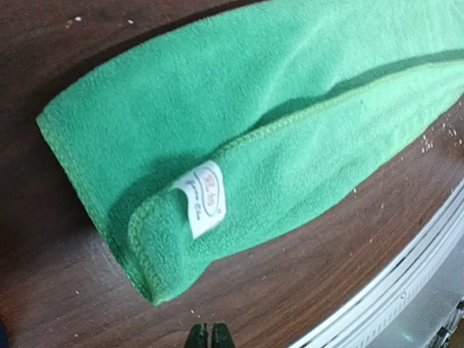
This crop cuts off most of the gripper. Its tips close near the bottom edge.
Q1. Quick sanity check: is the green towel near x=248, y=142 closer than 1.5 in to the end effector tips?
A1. No

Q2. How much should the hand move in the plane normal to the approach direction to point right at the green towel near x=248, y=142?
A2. Right 0.7 in / up 2.1 in

